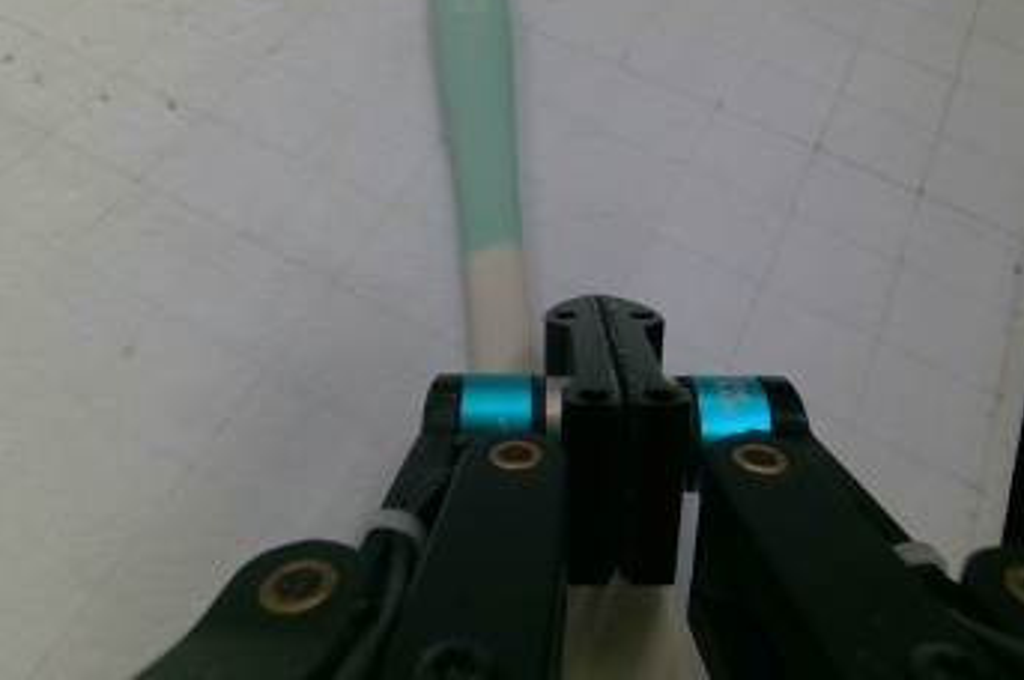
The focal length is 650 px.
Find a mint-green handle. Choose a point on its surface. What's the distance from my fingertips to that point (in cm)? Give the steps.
Where the fingertips would meet: at (589, 364), depth ≈ 11.4 cm
Mint-green handle: at (470, 123), depth ≈ 14.1 cm
Forward = object depth − fingertip depth = 14.1 − 11.4 = 2.7 cm
Right of the fingertips ≈ -2.4 cm
Down from the fingertips ≈ -5.1 cm
Distance = √(forward² + right² + down²) = √(2.7² + (-2.4)² + (-5.1)²) = 6.2 cm
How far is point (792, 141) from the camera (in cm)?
14.7
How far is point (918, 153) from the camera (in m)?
0.148
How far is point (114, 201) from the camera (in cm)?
12.8
